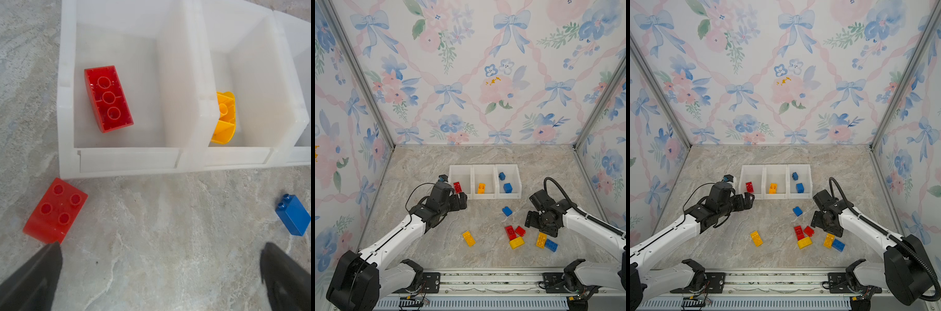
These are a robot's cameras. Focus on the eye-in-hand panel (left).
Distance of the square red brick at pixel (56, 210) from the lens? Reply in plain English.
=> Its depth is about 17.3 centimetres.
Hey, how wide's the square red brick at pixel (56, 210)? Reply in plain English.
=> Something like 3.1 centimetres.
